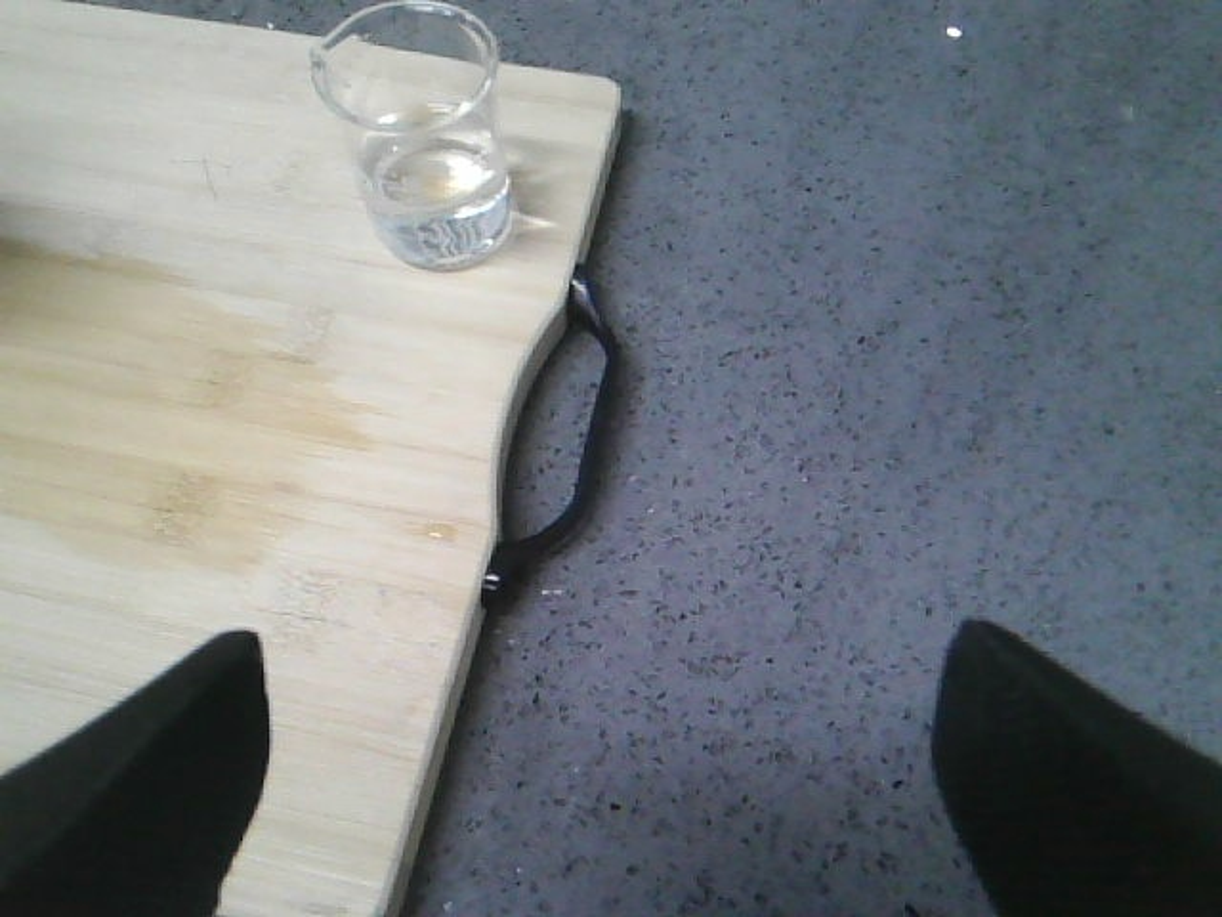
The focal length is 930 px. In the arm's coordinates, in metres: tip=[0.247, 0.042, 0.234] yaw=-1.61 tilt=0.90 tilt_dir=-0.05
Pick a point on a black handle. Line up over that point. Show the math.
Black handle: pixel (516, 554)
Spot straight below the gripper: (616, 843)
Offset right in the picture ~ -0.025 m
Offset up in the picture ~ 0.068 m
Picture right, in the arm's axes = (cos(yaw), sin(yaw)) = (cos(-1.61), sin(-1.61)) = (-0.039, -0.999)
Picture up, in the arm's axes = (-sin(yaw), cos(yaw)) = (0.999, -0.039)
Move = offset right * picture right + offset up * picture up = -0.025 * (-0.039, -0.999) + 0.068 * (0.999, -0.039) = (0.069, 0.022) m
New position = tip + move = (0.247, 0.042) + (0.069, 0.022) = (0.316, 0.064) m
Distance to move = sqrt(0.069**2 + 0.022**2) = 0.072 m
Lined up before the move (within 0.02 m)? 0.072 >= 0.02, so no
